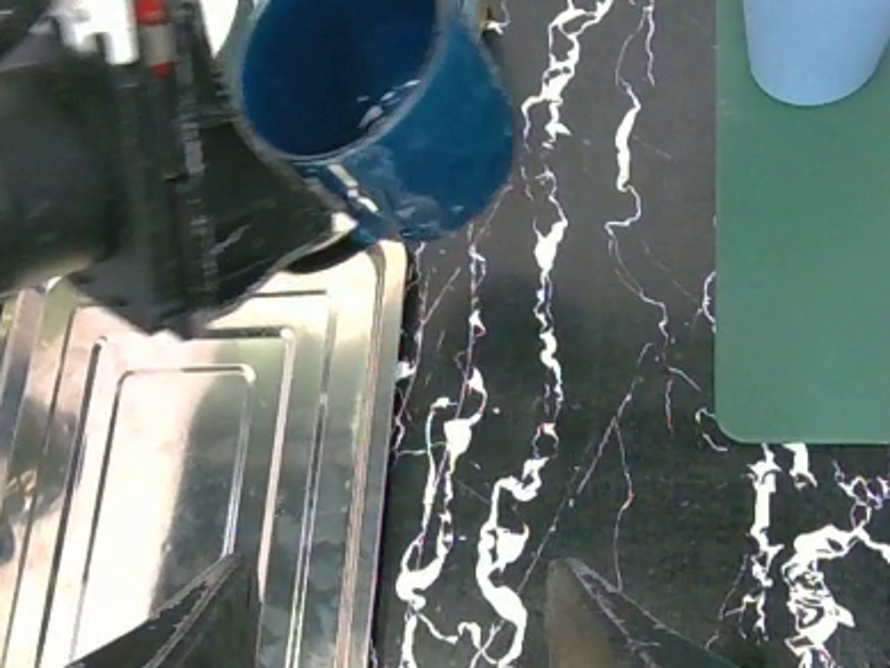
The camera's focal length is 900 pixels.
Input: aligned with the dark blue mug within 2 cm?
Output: No.
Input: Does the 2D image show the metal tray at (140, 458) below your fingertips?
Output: No.
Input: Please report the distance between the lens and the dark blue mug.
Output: 35.9 cm.
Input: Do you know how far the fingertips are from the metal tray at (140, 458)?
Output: 38.2 cm.
